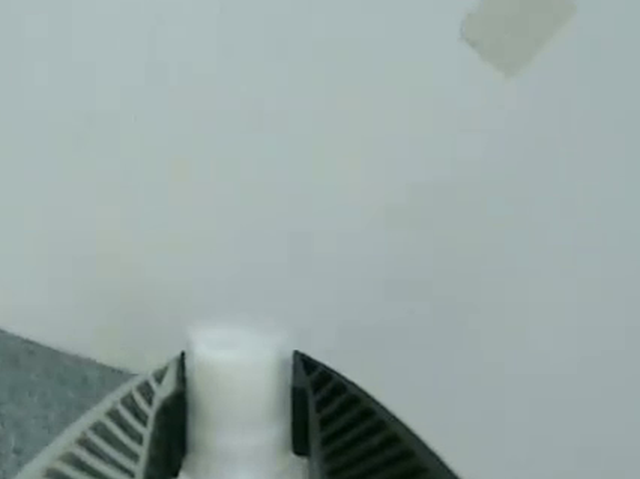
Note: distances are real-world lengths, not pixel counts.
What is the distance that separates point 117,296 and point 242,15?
274 mm

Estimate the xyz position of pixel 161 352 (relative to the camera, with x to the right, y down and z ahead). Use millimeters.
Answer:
(-153, 108, 641)

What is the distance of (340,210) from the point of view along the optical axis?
0.593 metres

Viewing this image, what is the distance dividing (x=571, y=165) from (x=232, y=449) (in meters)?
0.524

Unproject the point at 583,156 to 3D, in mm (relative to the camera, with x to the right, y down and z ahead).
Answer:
(218, -68, 582)

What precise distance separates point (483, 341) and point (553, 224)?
5.32 inches

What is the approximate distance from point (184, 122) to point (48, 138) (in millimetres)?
111

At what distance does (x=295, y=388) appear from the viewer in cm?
12.2

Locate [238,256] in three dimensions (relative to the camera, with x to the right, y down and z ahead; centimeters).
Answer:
(-7.4, 1.5, 60.6)

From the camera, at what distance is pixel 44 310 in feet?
2.002

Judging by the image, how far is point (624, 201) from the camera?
603 millimetres

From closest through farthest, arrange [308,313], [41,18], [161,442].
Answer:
1. [161,442]
2. [41,18]
3. [308,313]

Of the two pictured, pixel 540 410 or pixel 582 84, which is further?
pixel 540 410

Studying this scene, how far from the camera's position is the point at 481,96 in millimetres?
553

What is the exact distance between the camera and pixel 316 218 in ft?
1.952

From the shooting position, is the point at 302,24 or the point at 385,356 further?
the point at 385,356

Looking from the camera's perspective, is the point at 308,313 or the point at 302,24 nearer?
the point at 302,24

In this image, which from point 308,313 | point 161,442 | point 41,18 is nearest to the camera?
point 161,442

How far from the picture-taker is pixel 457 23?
20.59 inches

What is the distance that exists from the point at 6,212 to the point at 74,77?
0.444ft

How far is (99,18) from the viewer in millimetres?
510

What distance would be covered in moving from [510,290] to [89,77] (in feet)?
1.352

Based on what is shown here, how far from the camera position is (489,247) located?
62.1cm
